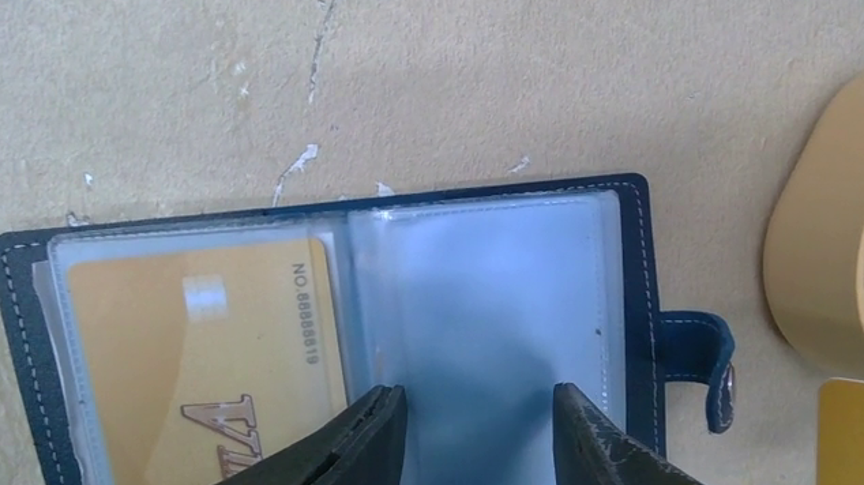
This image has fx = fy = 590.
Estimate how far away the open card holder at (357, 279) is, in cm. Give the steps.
Real span ≈ 15.5 cm
Edge pixels: (29, 418), (656, 359)
Span in the image = sqrt((656 - 29)^2 + (418 - 359)^2) = 630 px
Distance = focal length * real span / span in the image = 590 * 15.5 / 630 = 14.5 cm
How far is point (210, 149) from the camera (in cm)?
13.9
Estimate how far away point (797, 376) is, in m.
0.19
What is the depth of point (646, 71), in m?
0.16
